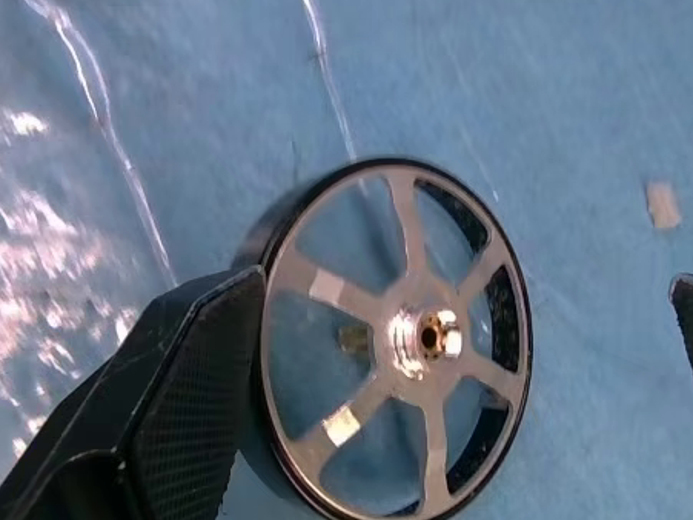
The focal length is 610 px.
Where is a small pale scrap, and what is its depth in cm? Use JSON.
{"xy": [663, 205], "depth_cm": 21.6}
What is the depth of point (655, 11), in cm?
24.9
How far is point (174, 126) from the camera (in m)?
0.152
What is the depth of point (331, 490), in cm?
14.6
